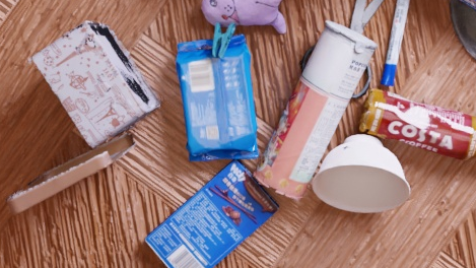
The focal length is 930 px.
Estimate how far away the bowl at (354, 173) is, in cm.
114.9
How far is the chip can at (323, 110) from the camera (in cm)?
114.7
